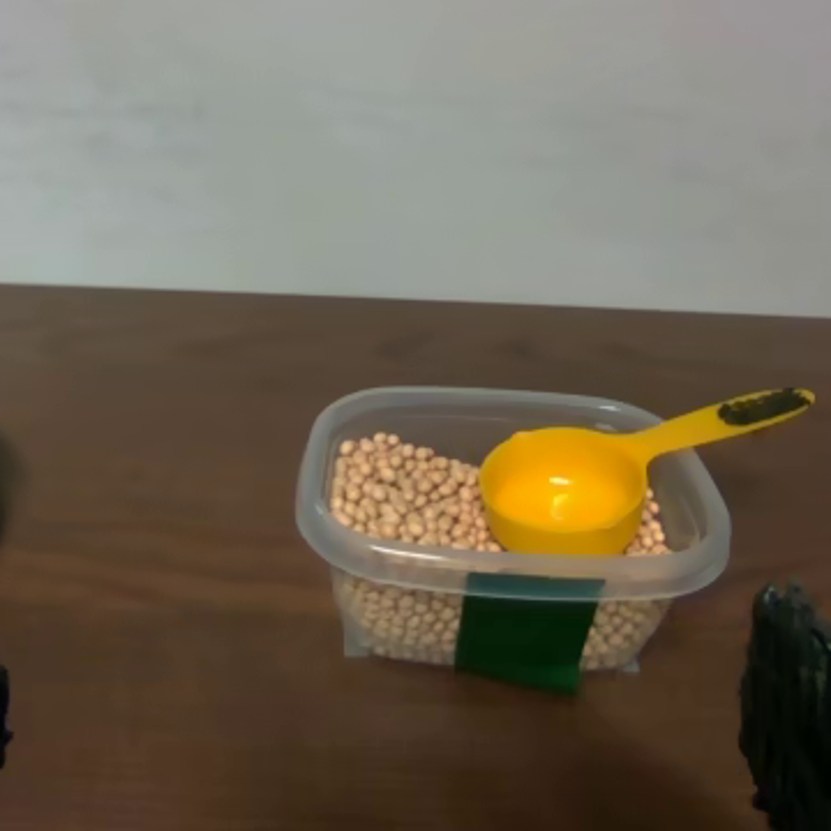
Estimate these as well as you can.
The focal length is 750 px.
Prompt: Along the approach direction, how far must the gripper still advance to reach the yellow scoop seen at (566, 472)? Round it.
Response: 8 in

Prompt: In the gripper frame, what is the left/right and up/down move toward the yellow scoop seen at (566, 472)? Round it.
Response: 3 in right and 3 in down

